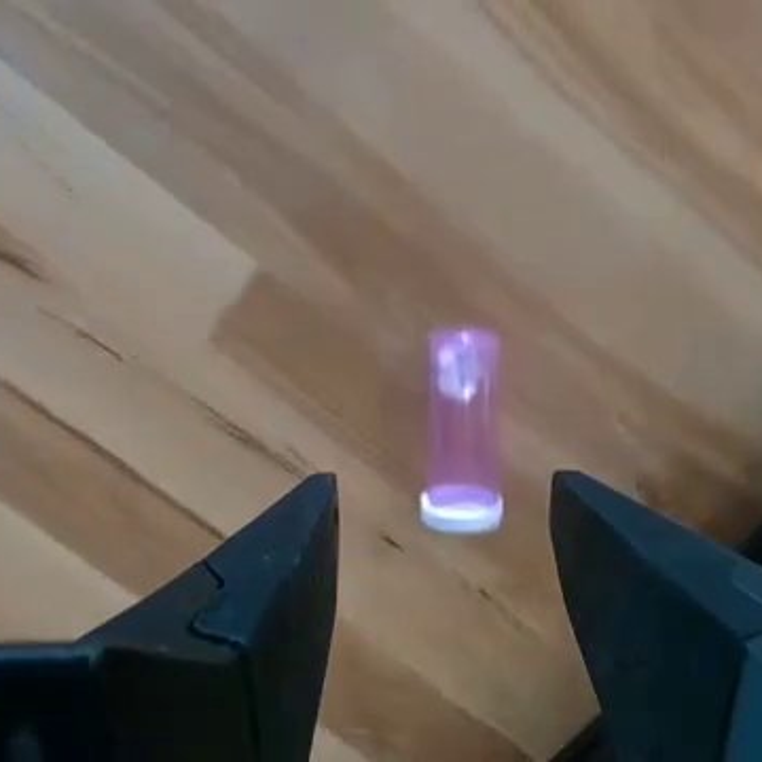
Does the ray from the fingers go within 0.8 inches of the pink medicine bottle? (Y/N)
N.
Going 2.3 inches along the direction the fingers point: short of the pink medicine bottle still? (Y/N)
Y.
